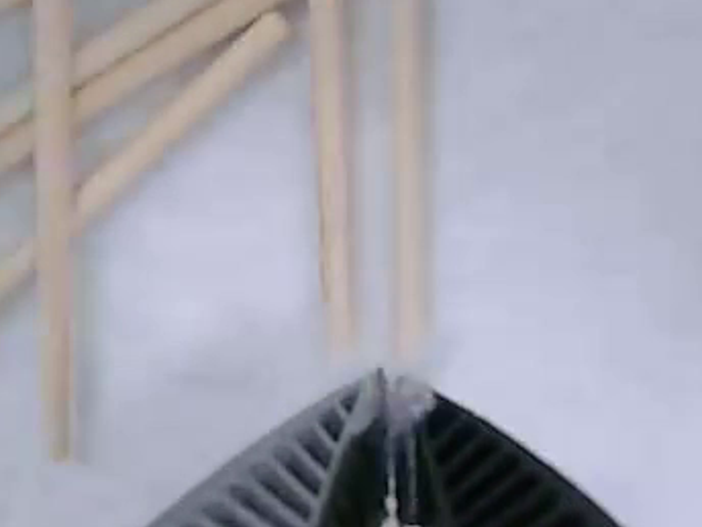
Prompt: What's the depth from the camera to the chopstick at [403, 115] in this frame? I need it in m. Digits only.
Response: 0.16

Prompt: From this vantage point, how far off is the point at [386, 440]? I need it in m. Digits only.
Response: 0.13

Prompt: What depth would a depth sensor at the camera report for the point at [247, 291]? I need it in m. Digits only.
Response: 0.18

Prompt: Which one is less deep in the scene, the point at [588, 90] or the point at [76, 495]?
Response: point at [588, 90]

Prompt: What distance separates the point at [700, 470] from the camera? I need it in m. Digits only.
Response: 0.18

